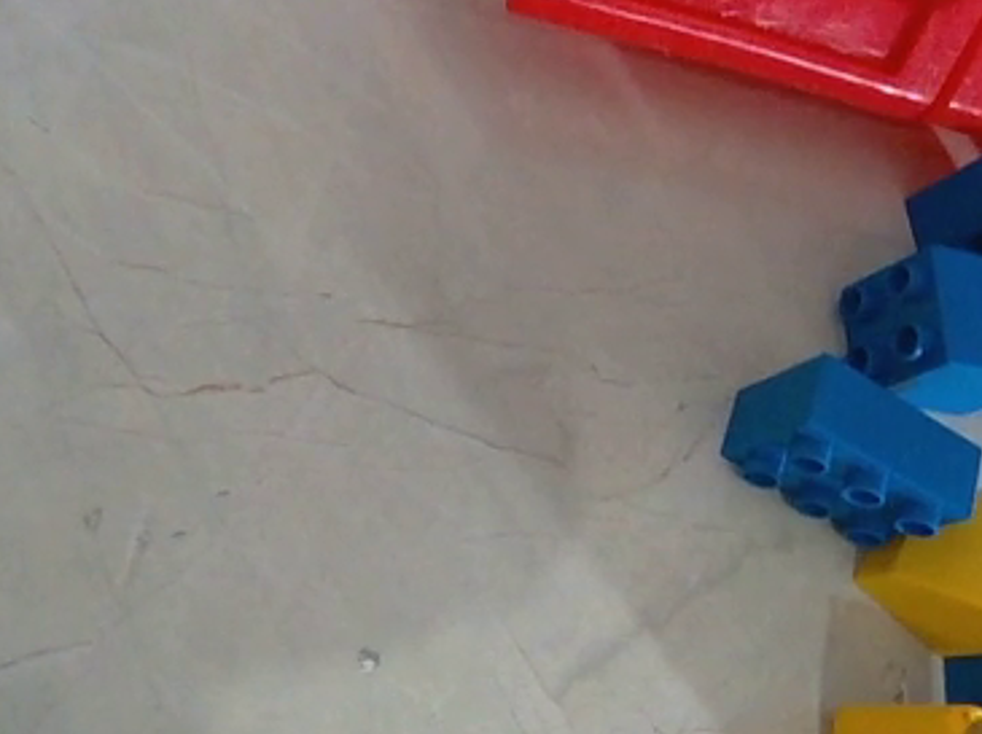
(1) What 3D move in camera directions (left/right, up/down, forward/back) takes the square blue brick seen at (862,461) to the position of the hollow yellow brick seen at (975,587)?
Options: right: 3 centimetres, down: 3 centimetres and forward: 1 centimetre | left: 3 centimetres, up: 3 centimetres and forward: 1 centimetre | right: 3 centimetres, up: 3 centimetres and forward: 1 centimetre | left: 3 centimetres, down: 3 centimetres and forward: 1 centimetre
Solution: right: 3 centimetres, down: 3 centimetres and forward: 1 centimetre
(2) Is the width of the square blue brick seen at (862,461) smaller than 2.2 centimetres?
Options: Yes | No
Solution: No
